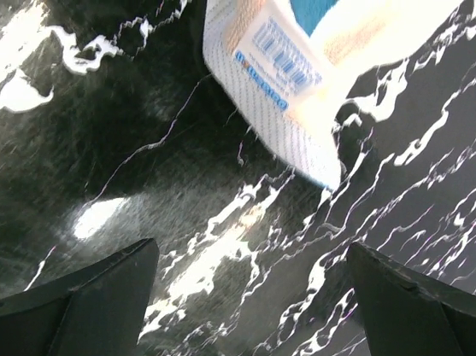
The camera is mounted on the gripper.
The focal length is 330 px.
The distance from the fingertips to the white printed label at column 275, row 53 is 8.2 centimeters.
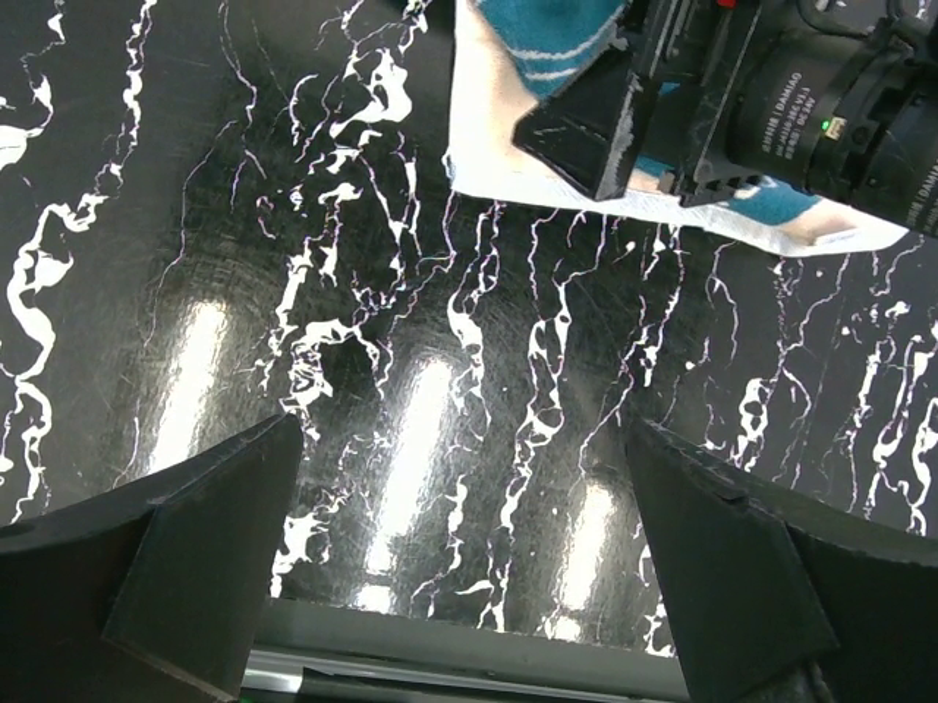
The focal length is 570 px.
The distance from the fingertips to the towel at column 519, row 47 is 25.6 centimeters.
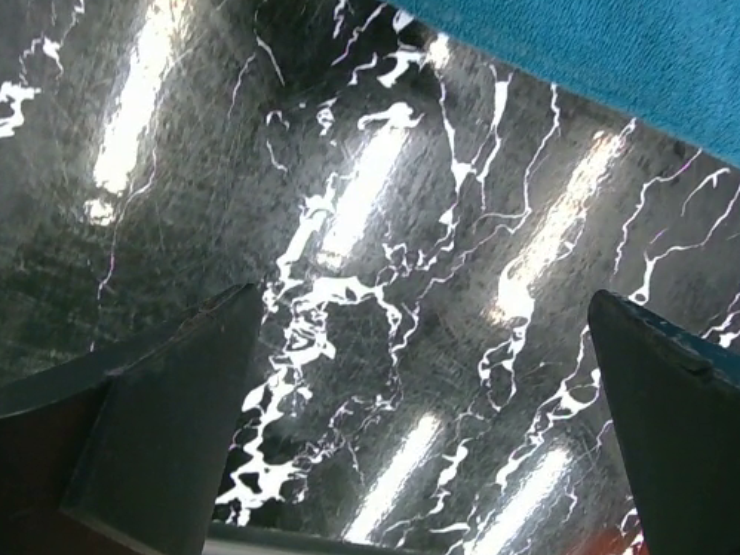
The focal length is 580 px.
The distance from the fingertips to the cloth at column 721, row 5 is 15.2 centimeters.
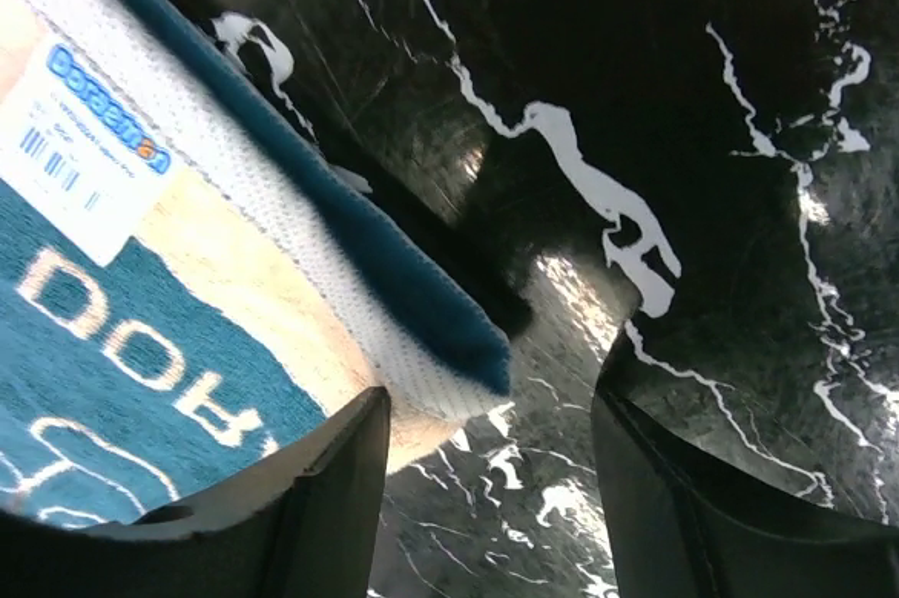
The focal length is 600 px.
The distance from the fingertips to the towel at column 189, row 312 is 8.4 centimeters.
